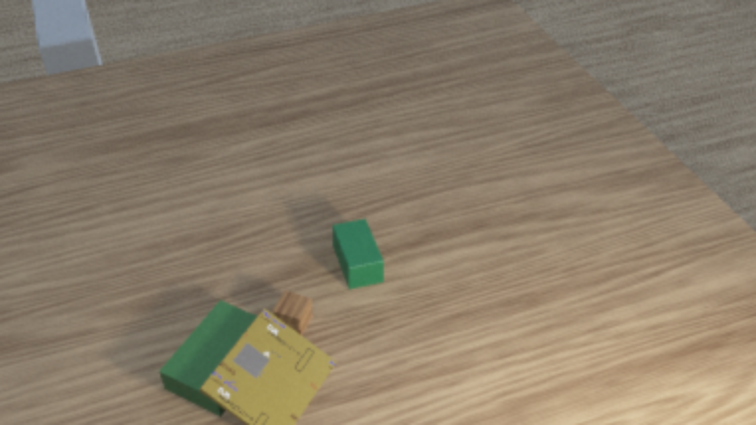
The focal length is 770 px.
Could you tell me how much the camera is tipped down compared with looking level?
43 deg
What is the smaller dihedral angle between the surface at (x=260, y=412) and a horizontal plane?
24 deg
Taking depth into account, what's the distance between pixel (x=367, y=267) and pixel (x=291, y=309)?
10.3 cm
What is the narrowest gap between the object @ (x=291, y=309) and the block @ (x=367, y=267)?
5.7 cm
